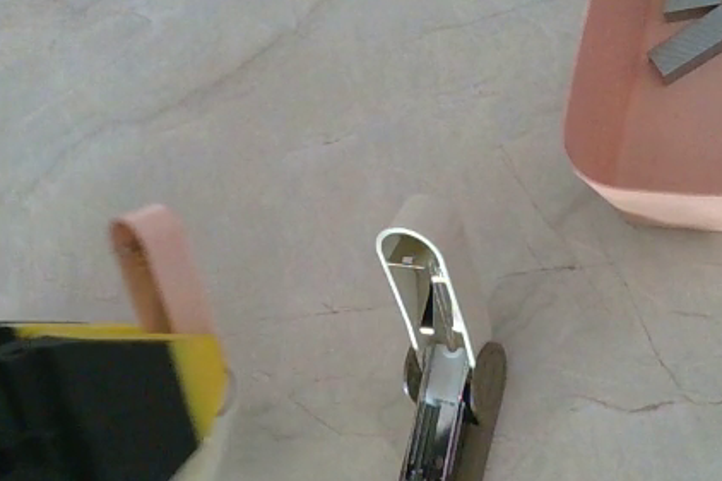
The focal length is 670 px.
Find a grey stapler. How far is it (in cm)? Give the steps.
Pixel: (442, 387)
Endpoints: (404, 364), (505, 354)
Span in the image = sqrt((505 - 404)^2 + (364 - 354)^2) = 101 px
Real span ≈ 3.4 cm
Depth = focal length * real span / span in the image = 670 * 3.4 / 101 = 22.6 cm
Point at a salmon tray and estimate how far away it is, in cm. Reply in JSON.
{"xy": [717, 199], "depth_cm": 17.5}
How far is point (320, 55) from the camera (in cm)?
31.8
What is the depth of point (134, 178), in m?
0.372
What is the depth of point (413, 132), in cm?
28.0
